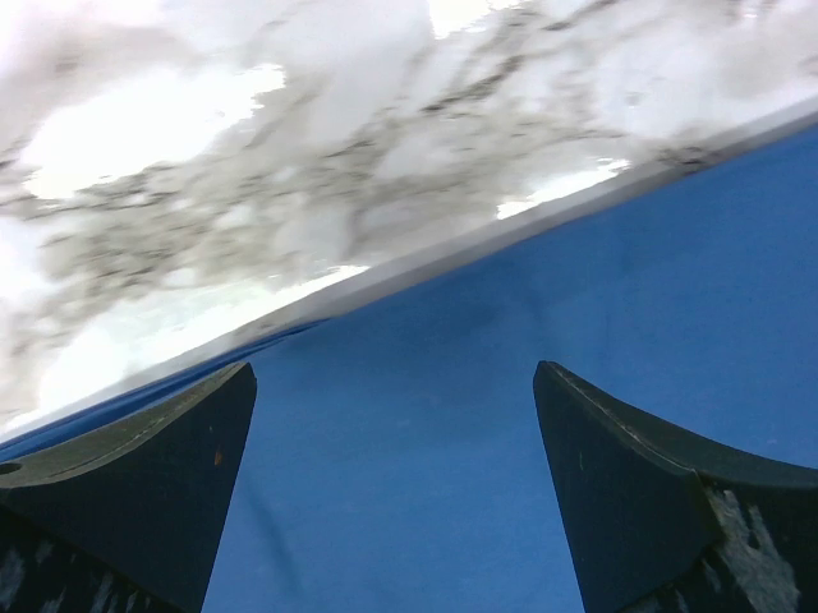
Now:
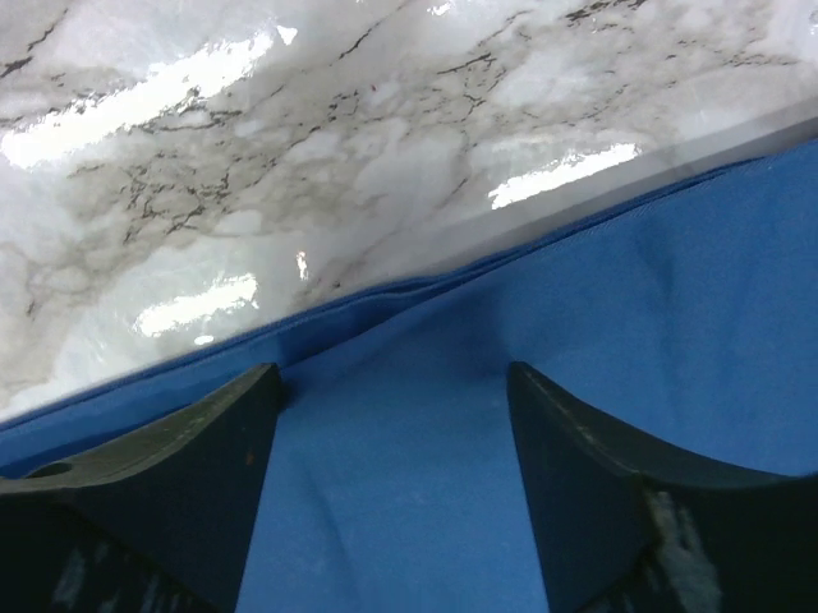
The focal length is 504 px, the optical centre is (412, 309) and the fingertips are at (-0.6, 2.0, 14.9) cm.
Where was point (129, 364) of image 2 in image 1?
[97, 395]
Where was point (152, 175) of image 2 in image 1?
[108, 243]
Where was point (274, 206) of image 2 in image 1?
[207, 263]
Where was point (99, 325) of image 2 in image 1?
[72, 362]
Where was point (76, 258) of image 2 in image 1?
[52, 309]
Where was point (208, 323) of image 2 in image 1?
[162, 359]
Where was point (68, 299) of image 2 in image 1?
[46, 342]
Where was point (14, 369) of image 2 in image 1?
[4, 401]
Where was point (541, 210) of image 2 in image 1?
[427, 257]
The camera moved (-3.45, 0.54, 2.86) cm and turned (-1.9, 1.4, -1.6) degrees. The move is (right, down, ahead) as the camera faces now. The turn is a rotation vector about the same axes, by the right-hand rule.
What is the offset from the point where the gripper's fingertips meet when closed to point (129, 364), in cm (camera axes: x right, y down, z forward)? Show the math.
Match in image 1: (97, 395)
Lens distortion: small
With the camera's turn undone = (97, 395) rotated by (1.9, -1.4, 1.6) degrees = (79, 370)
Disparity in x = 79 - 129 = -50 px
Pixels from centre = 79 - 412 = -333 px
Depth = (focal length * move right - pixels from centre * move ahead) / disparity = (504 * (-3.45) - (-333) * 2.86) / (-50) = (-1738.8 - (-952.38)) / (-50) = -786.42 / (-50) = 15.7 cm
Right of the camera = (x - centre x) * depth / focal length = (129 - 412) * 15.7 / 504 = -8.8 cm
Down from the camera = (y - centre y) * depth / focal length = (364 - 309) * 15.7 / 504 = 1.7 cm
From the fingertips = (right, down, depth) - fingertips = (-8.8, 1.7, 15.7) - (-0.6, 2.0, 14.9) = (-8.2, -0.3, 0.8) cm
Would closing now pinch that exact spot? no
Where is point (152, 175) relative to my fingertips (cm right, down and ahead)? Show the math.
Match in image 1: (108, 243)
Lens distortion: small
With the camera's turn undone = (108, 243) rotated by (1.9, -1.4, 1.6) degrees = (92, 216)
Disparity in x = 92 - 152 = -60 px
Pixels from centre = 92 - 412 = -320 px
Depth = (focal length * move right - pixels from centre * move ahead) / disparity = (504 * (-3.45) - (-320) * 2.86) / (-60) = (-1738.8 - (-915.2)) / (-60) = -823.6 / (-60) = 13.7 cm
Right of the camera = (x - centre x) * depth / focal length = (152 - 412) * 13.7 / 504 = -7.1 cm
Down from the camera = (y - centre y) * depth / focal length = (175 - 309) * 13.7 / 504 = -3.6 cm
From the fingertips = (right, down, depth) - fingertips = (-7.1, -3.6, 13.7) - (-0.6, 2.0, 14.9) = (-6.5, -5.6, -1.2) cm
Would closing now pinch that exact spot? no
